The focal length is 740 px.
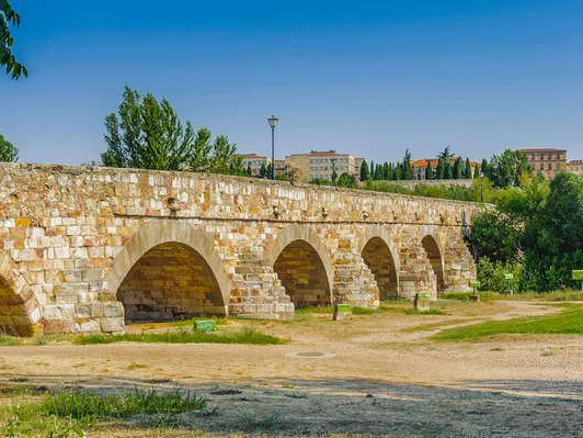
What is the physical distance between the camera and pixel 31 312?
12.5 metres

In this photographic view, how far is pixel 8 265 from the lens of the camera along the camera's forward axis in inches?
482

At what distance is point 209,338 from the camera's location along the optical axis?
13.1m

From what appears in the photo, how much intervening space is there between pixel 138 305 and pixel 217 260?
7.92ft

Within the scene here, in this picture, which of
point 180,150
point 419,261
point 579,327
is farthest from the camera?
point 180,150

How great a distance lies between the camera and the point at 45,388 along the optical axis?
769cm

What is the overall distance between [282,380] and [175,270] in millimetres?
8643

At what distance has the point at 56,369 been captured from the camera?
922 centimetres

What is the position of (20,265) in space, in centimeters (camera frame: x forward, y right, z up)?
(1250, -459, -78)

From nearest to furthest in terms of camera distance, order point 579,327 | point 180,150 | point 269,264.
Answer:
point 579,327, point 269,264, point 180,150

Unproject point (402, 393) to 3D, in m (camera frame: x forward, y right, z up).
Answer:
(8.06, 1.21, -1.89)

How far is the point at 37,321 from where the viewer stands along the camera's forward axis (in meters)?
12.6

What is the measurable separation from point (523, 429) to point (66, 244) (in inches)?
372

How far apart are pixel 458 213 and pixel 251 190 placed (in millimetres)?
18934

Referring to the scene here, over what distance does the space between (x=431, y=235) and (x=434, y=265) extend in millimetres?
1980

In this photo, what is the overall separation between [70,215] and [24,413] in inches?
296

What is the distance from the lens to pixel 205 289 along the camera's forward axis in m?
17.2

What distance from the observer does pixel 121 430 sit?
6029 millimetres

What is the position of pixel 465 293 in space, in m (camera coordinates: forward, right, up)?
(30.05, 7.03, -3.02)

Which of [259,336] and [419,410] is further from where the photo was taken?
[259,336]

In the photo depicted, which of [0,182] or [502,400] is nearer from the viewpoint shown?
[502,400]

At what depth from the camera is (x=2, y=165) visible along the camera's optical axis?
40.5 feet
